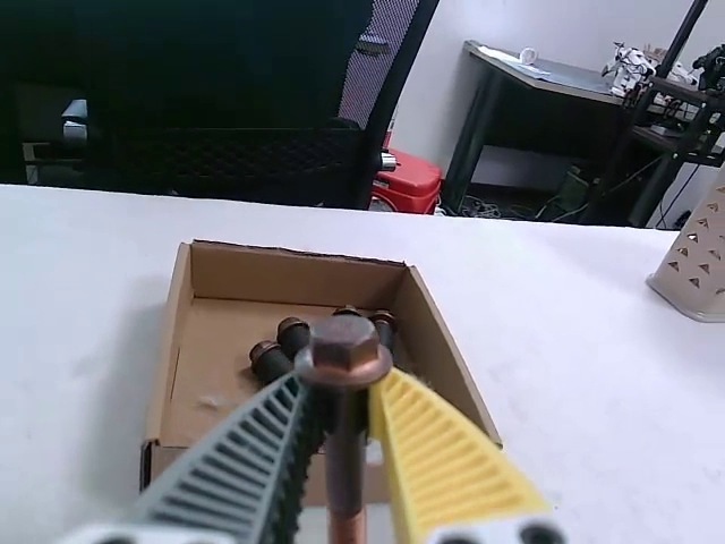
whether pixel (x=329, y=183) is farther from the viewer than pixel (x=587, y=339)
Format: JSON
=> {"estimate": true}
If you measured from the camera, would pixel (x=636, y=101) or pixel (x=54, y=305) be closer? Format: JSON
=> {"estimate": "pixel (x=54, y=305)"}
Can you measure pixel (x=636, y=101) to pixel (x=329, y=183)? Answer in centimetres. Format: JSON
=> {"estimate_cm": 146.4}
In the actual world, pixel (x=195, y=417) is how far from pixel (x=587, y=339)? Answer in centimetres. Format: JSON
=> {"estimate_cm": 30.3}
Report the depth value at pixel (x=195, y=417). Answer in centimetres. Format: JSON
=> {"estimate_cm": 25.7}
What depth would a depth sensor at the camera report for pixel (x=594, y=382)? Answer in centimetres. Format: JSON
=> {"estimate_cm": 36.0}
